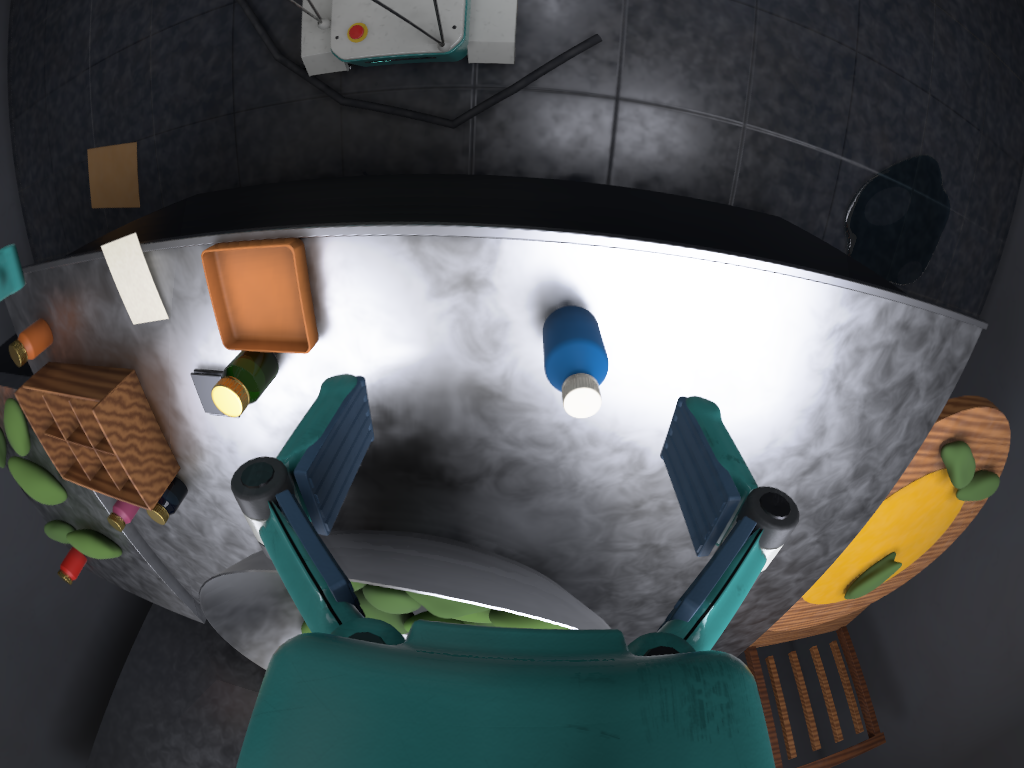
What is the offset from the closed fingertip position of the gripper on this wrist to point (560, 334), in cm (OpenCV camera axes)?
(4.2, -5.6, 26.2)

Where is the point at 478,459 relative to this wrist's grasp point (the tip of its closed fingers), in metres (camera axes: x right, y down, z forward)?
(-0.047, 0.090, 0.439)

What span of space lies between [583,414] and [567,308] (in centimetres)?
12.8

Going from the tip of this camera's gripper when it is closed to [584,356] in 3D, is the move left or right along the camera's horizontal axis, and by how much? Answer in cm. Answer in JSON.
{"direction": "right", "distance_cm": 6.0}

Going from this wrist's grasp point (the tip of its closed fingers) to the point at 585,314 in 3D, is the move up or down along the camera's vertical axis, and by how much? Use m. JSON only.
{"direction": "up", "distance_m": 0.080}

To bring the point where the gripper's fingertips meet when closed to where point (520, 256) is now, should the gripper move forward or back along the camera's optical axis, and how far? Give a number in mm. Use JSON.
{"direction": "forward", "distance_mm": 282}

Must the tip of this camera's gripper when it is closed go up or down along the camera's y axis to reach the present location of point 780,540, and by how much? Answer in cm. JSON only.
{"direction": "down", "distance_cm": 2.6}

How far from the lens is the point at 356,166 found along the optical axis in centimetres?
104.0

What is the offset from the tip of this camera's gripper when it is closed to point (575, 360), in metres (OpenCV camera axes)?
(0.052, -0.030, 0.237)

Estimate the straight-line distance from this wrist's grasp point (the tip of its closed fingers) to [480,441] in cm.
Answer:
42.7

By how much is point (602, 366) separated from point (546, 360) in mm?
51

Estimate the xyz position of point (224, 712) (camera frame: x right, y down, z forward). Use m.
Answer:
(-1.250, 1.428, 1.223)

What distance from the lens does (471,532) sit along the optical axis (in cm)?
66.9

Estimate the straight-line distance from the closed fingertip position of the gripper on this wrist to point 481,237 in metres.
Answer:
0.306

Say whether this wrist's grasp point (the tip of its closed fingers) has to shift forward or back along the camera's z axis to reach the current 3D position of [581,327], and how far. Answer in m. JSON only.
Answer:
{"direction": "forward", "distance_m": 0.265}

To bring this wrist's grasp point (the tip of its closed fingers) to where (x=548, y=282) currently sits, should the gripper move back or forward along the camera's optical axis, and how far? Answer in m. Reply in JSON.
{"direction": "forward", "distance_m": 0.296}

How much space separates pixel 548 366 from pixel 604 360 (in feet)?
0.166

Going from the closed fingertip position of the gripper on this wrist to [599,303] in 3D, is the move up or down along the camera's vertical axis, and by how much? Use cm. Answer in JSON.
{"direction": "up", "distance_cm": 9.4}

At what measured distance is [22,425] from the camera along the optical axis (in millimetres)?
545

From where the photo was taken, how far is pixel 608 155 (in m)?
1.009
